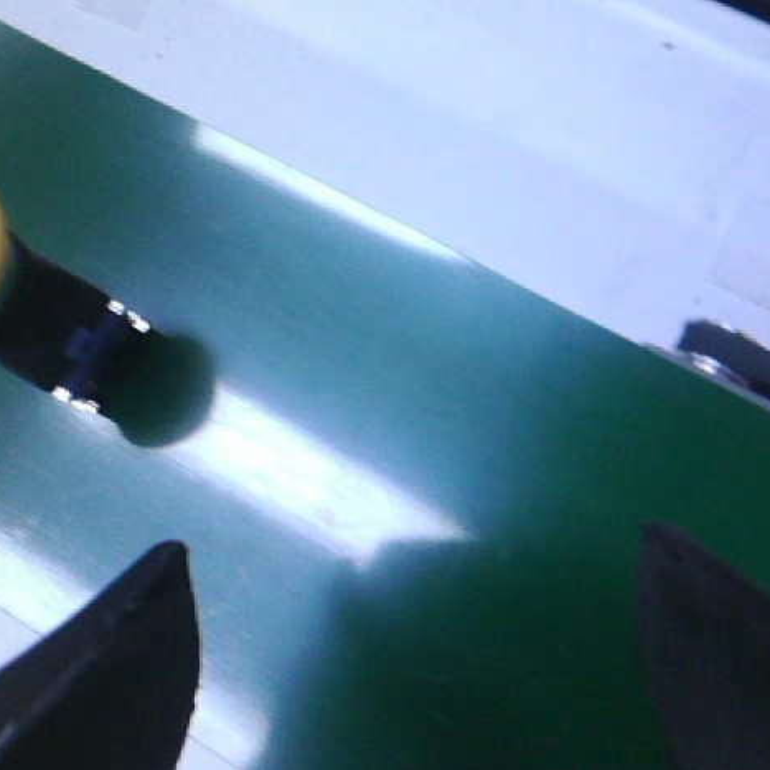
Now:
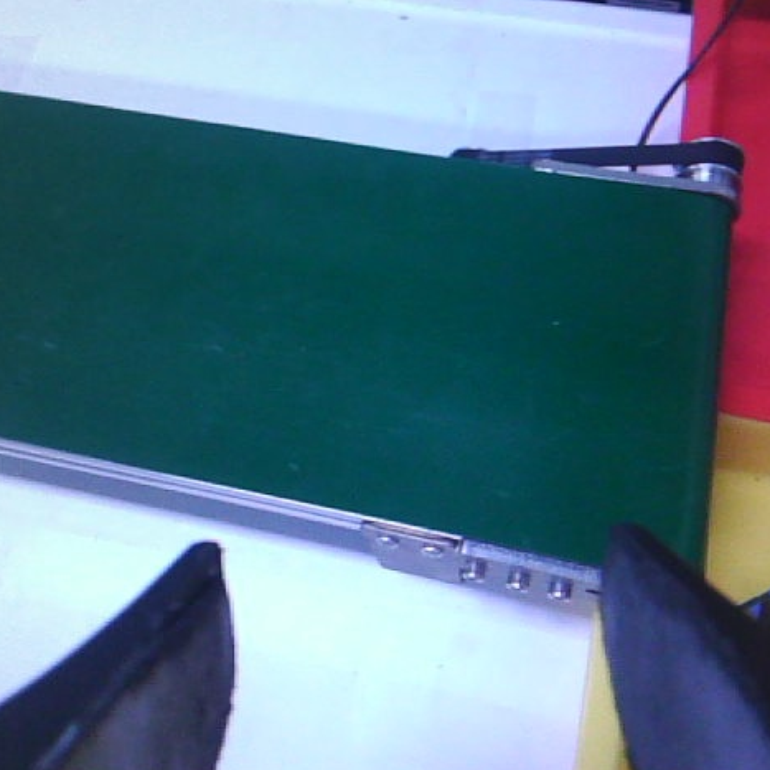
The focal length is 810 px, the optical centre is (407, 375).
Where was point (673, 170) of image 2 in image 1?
out of view
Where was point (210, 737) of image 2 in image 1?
on the gripper
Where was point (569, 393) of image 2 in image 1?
out of view
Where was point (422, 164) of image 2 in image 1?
[660, 373]
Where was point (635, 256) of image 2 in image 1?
out of view
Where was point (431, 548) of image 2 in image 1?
out of view
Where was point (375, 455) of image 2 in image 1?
out of view
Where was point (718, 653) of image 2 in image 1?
on the gripper
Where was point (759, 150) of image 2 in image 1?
out of view
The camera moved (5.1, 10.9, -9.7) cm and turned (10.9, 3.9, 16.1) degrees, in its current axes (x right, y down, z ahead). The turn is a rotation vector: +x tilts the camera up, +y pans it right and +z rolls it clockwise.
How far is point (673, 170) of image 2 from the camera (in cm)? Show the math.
Same point in image 1: out of view, so can't triangulate
Depth by eye ≈ 32.3 cm
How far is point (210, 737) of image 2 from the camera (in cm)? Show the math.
Same point in image 1: it moves with the camera, so can't triangulate
Depth by eye ≈ 10.3 cm
